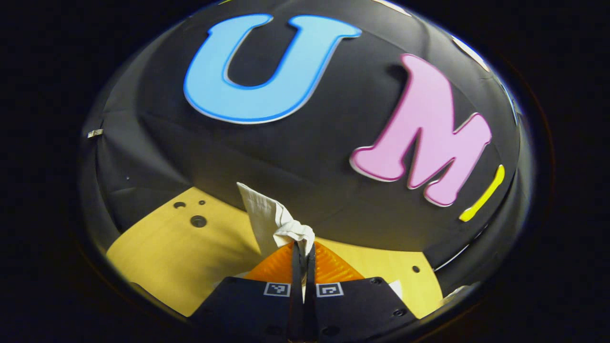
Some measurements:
Q: nearer the camera? the spot at pixel (x=413, y=194) or the spot at pixel (x=274, y=278)
A: the spot at pixel (x=274, y=278)
Q: what is distance of the spot at pixel (x=371, y=272) to the camera
Give it in cm.
A: Estimated at 37.4 centimeters.
Q: depth of the spot at pixel (x=273, y=89)
Give it in cm.
A: Estimated at 20.4 centimeters.
Q: Pick the farther one: the spot at pixel (x=363, y=93) or the spot at pixel (x=332, y=272).
A: The spot at pixel (x=363, y=93) lies farther out.
Q: What's the depth of the spot at pixel (x=299, y=119) in this frame? Give it in cm.
A: Its depth is about 23.1 centimeters.
